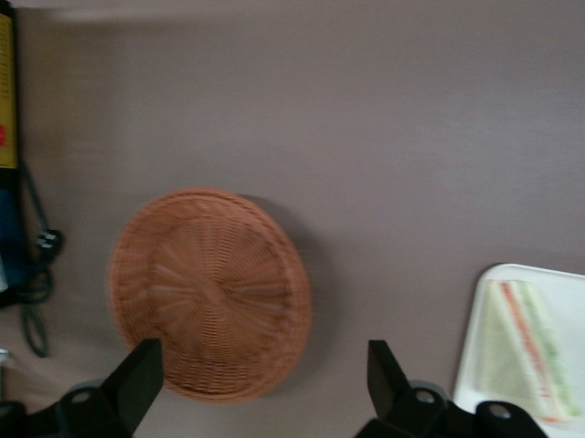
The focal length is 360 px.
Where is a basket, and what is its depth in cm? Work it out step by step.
Position in the image: (208, 295)
Opposite edges: (136, 213), (286, 374)
Apparent span = sqrt((286 - 136)**2 + (374 - 213)**2) = 220 px
Real span ~ 29.0 cm
Distance from the camera = focal length * real span / apparent span = 360 * 29.0 / 220 = 47.5 cm
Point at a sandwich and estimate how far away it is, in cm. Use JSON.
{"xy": [527, 347], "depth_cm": 41.9}
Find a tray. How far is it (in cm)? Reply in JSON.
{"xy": [474, 352], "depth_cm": 43.4}
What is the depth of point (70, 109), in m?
0.554
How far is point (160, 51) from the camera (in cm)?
50.5
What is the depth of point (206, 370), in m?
0.506
